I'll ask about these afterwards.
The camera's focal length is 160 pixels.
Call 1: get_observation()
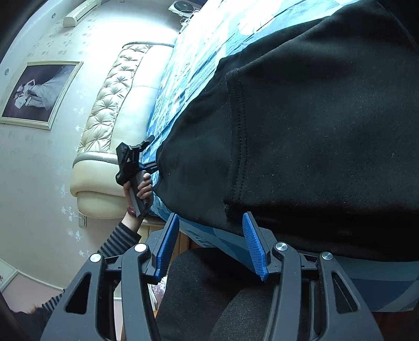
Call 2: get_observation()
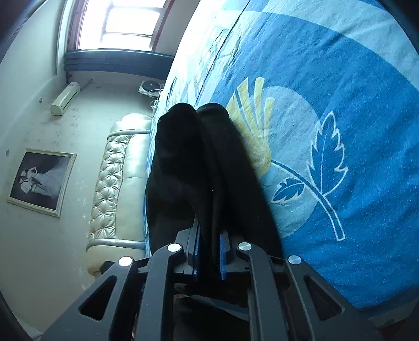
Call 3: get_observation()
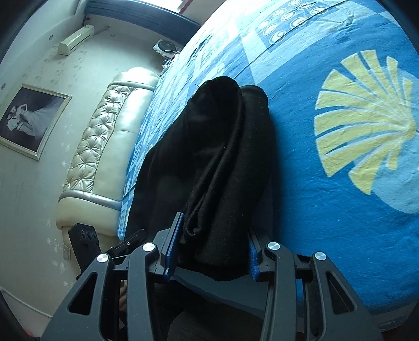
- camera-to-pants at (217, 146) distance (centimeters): 12.0
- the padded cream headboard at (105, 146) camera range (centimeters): 111.8
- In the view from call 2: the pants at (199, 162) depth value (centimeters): 12.8
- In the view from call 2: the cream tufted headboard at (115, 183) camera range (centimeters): 135.3
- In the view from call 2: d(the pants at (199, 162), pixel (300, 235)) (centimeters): 9.0
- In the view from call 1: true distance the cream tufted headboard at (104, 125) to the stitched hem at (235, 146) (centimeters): 121.8
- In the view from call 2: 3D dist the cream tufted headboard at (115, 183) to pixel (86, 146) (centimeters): 90.4
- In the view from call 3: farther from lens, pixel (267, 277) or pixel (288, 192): pixel (288, 192)
